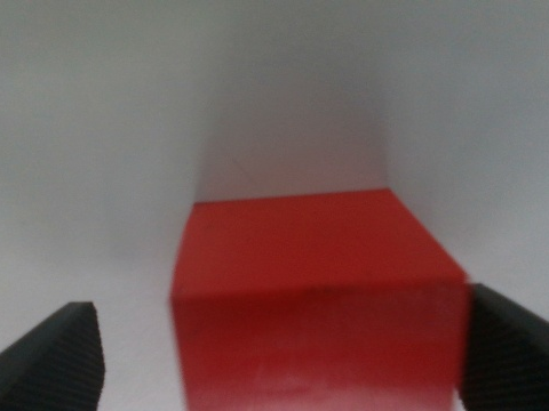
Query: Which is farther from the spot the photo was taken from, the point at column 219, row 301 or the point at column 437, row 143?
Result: point at column 437, row 143
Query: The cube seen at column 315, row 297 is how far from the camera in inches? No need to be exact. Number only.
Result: 4
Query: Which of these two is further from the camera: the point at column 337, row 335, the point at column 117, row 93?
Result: point at column 117, row 93
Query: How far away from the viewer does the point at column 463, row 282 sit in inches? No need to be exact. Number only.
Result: 4
